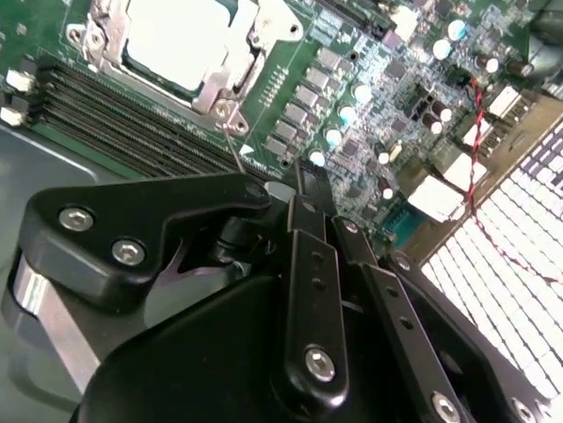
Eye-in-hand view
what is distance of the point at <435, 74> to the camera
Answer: Roughly 187 mm.
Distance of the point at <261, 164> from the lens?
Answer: Roughly 215 mm.
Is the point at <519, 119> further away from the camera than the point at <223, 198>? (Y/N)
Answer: Y.
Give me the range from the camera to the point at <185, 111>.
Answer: Roughly 199 mm.
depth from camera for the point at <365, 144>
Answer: Roughly 207 mm.
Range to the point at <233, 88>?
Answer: Roughly 190 mm.
